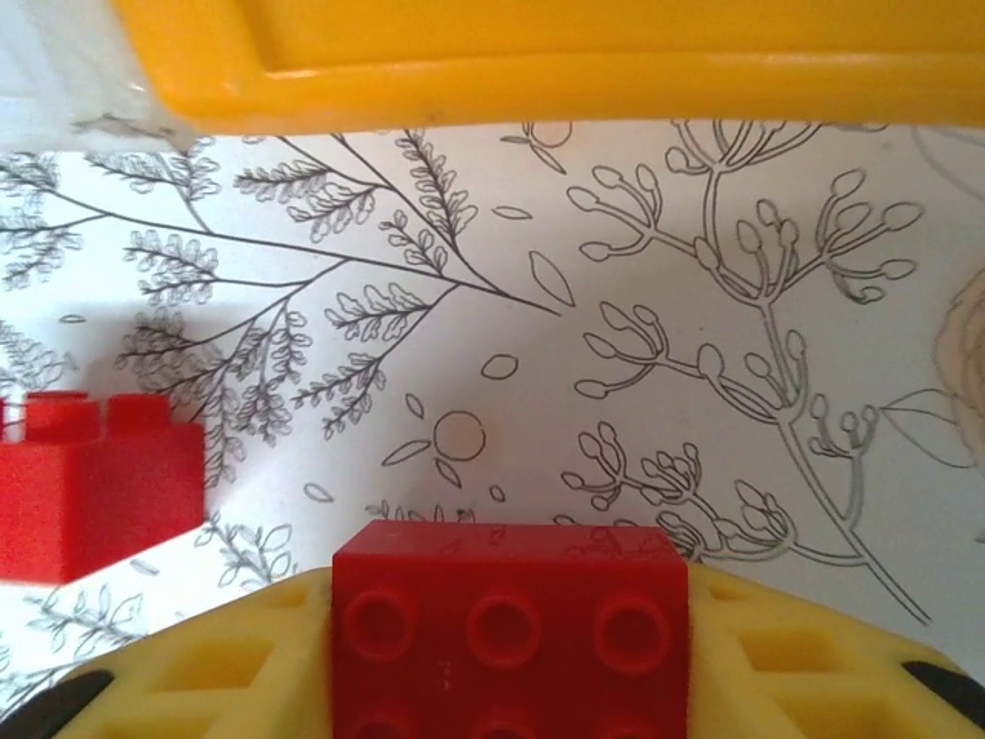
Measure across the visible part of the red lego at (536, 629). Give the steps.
Real size ≈ 4.3 cm
Edge pixels: (333, 629), (688, 629)
Size in pixels = 688 − 333 = 355 px
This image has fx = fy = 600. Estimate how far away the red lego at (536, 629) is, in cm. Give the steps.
Depth = focal length × real size / size in pixels = 600 × 4.3 / 355 = 7.3 cm
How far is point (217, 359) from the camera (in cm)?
11.0
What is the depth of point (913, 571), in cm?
9.5
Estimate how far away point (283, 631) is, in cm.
7.1
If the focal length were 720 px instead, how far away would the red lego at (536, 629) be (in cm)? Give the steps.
Depth = focal length × real size / size in pixels = 720 × 4.3 / 355 = 8.7 cm
